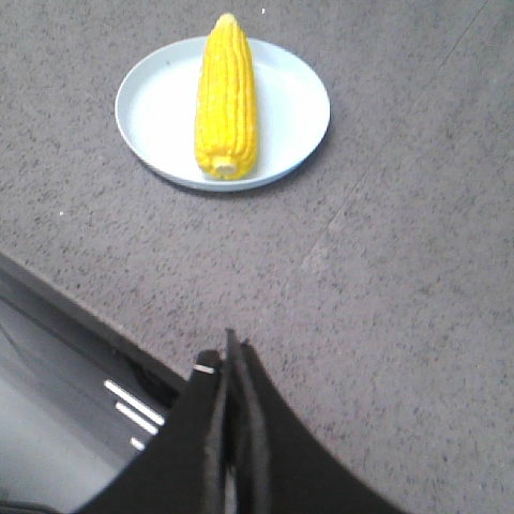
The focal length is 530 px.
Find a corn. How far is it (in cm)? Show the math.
Location: (226, 96)
Edges: (197, 96), (256, 96)
Apparent size = 256 − 197 = 59 px
Real size ≈ 4.8 cm
Distance = focal length × real size / apparent size = 530 × 4.8 / 59 = 43.1 cm
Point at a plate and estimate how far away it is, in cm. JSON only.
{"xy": [159, 107], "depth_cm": 47.6}
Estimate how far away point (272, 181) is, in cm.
43.4
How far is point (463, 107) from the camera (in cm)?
48.8
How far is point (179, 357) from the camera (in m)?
0.346
